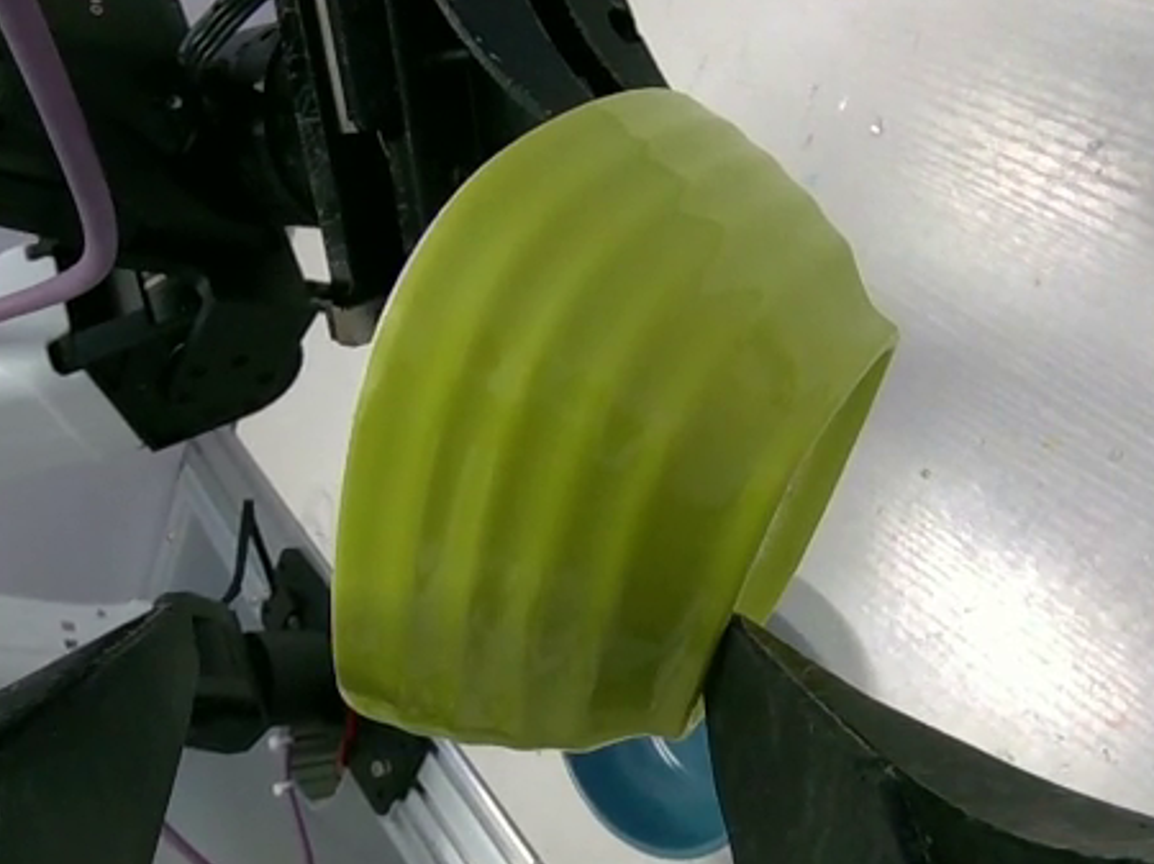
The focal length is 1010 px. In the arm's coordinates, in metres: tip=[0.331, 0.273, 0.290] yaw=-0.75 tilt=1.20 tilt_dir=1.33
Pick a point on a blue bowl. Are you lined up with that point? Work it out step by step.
Blue bowl: at (650, 785)
Where the gripper would land, going straight down: (1136, 602)
Error right in the image ≈ -0.188 m
Error up in the image ≈ -0.084 m
Image right, in the arm's axes = (cos(yaw), sin(yaw)) = (cos(-0.75), sin(-0.75)) = (0.732, -0.682)
Image up, in the arm's axes = (-sin(yaw), cos(yaw)) = (0.682, 0.732)
Move = error right × image right + error up × image up = -0.188 × (0.732, -0.682) + (-0.084) × (0.682, 0.732) = (-0.195, 0.067) m
Target = tip + move = (0.331, 0.273) + (-0.195, 0.067) = (0.136, 0.340) m
Length of the move = √((-0.195)² + 0.067²) = 0.206 m
Lined up (within 0.02 m)? 0.206 ≥ 0.02, so no
